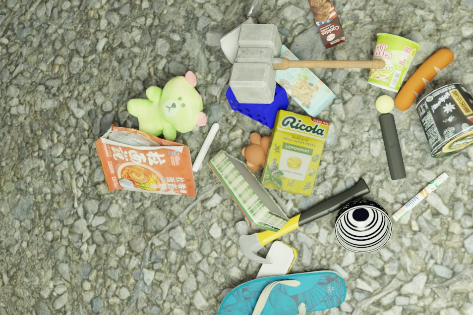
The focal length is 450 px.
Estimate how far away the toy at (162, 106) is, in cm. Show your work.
Edge pixels: (126, 109), (196, 81)
Actual size ≈ 18.7 cm
Size in pixels = √((196 − 126)² + (109 − 81)²) = 75 px
Distance from the camera = focal length × actual size ÷ size in pixels = 450 × 18.7 ÷ 75 = 112.2 cm
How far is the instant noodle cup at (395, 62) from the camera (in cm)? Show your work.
Edge pixels: (400, 36), (382, 88)
Actual size ≈ 12.0 cm
Size in pixels = √((400 − 382)² + (88 − 36)²) = 55 px
Distance from the camera = focal length × actual size ÷ size in pixels = 450 × 12.0 ÷ 55 = 98.2 cm
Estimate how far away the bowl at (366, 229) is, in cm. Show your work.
Edge pixels: (334, 226), (392, 226)
Actual size ≈ 12.4 cm
Size in pixels = 392 − 334 = 58 px
Distance from the camera = focal length × actual size ÷ size in pixels = 450 × 12.4 ÷ 58 = 96.2 cm
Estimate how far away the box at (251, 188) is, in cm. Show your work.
Edge pixels: (217, 153), (277, 231)
Actual size ≈ 22.1 cm
Size in pixels = √((277 − 217)² + (231 − 153)²) = 98 px
Distance from the camera = focal length × actual size ÷ size in pixels = 450 × 22.1 ÷ 98 = 101.5 cm
